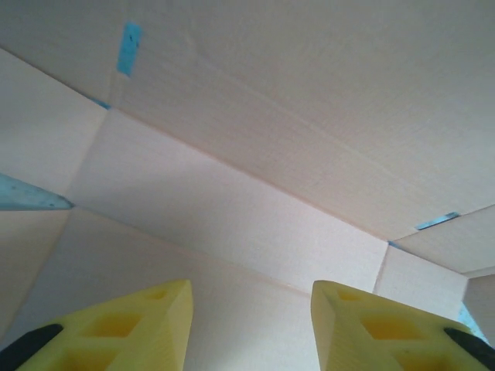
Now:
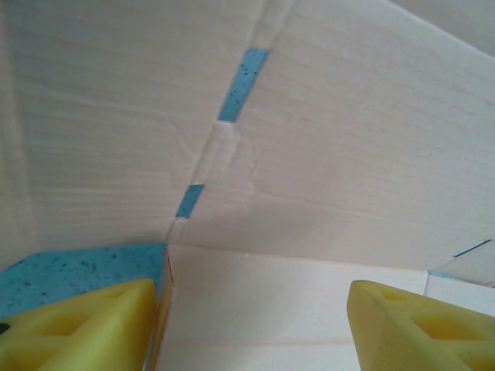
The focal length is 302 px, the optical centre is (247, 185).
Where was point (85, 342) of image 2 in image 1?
on the gripper
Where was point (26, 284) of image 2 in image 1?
out of view
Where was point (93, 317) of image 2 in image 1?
on the gripper
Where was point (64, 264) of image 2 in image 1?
out of view
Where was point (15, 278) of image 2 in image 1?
out of view
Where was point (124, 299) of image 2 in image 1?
on the gripper
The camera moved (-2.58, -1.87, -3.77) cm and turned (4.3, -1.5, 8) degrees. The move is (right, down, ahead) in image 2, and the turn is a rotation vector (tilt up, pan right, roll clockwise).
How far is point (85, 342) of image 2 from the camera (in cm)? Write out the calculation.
In image 1: it moves with the camera, so can't triangulate
Estimated depth: about 5.8 cm
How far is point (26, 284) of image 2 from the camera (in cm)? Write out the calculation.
In image 1: out of view, so can't triangulate
Estimated depth: about 12.3 cm
